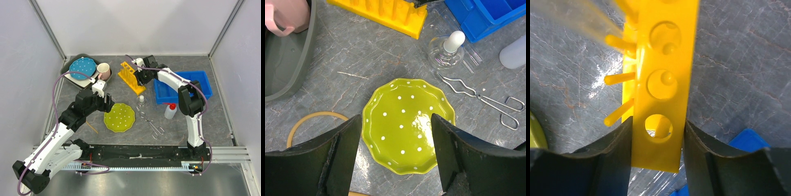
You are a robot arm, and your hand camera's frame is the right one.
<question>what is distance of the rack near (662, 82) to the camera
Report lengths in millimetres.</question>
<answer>117 millimetres.</answer>
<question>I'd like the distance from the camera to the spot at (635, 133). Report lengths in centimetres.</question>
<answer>12.2 centimetres.</answer>
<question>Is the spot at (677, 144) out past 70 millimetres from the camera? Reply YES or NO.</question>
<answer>YES.</answer>
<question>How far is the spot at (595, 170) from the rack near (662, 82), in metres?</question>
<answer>0.075 metres.</answer>
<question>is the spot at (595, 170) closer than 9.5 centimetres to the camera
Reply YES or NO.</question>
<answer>YES.</answer>
